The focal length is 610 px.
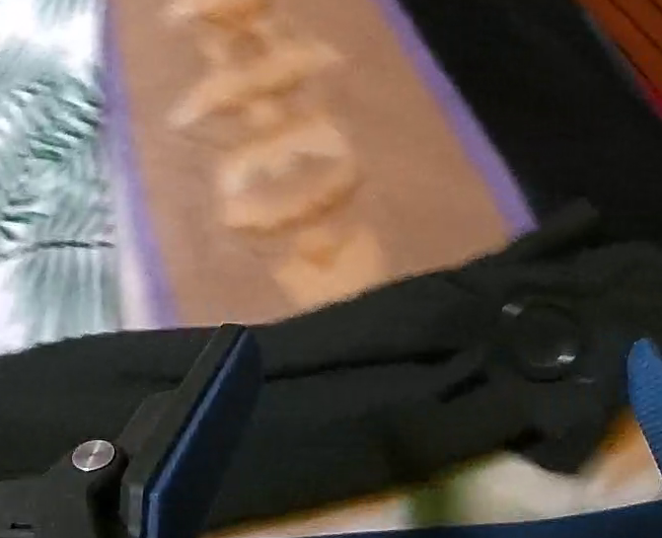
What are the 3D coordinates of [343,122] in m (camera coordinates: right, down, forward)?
(0.005, -0.062, 0.255)

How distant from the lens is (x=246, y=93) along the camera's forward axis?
271mm

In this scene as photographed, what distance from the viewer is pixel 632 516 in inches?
6.44

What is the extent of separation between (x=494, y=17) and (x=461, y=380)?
0.198 m

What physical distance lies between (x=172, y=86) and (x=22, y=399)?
16.6 centimetres

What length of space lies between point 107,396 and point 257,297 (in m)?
0.072

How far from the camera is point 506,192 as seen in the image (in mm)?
234

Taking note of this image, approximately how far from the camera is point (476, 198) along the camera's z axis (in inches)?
9.21

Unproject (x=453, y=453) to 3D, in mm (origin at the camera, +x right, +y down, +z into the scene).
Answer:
(34, 55, 172)

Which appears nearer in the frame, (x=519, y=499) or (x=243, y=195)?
(x=519, y=499)

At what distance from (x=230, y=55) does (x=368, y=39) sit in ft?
0.224

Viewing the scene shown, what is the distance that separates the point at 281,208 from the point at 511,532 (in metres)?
0.150

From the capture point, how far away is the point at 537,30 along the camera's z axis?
10.87 inches

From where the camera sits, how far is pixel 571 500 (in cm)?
17.4

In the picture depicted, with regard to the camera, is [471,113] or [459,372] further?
[471,113]

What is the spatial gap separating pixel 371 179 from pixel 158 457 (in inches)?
6.95

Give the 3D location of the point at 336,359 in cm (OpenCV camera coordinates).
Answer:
(0.1, 2.7, 18.1)

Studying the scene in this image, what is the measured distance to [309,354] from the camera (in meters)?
0.183

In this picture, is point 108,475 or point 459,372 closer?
point 108,475

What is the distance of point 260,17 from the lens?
28.6 cm

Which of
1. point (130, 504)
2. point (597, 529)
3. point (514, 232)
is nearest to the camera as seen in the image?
point (130, 504)

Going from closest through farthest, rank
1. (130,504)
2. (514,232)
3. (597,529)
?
1. (130,504)
2. (597,529)
3. (514,232)

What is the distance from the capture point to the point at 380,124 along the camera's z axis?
0.824ft
